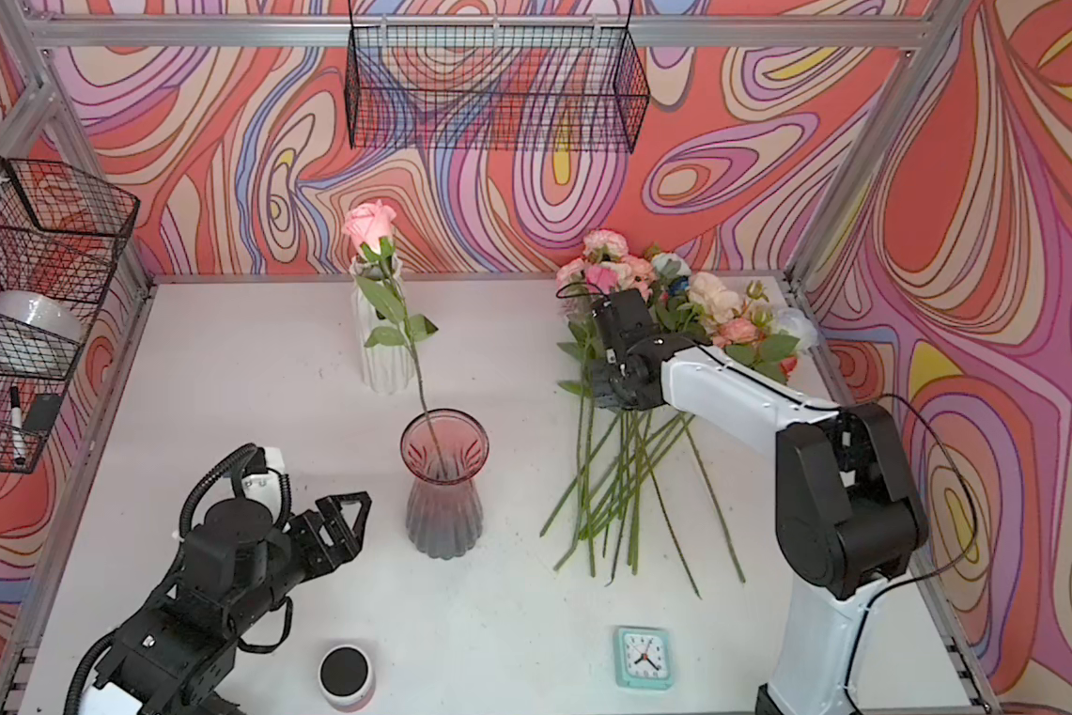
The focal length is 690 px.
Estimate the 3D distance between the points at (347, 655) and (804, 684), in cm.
46.1
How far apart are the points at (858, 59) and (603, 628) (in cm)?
86.7
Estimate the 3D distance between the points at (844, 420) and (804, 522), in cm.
9.1
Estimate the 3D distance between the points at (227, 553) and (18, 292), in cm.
42.8
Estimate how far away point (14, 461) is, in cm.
70.1
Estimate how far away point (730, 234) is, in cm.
123.8
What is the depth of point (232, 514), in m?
0.583
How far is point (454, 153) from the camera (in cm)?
110.6
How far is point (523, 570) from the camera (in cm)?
90.1
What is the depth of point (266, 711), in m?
0.793
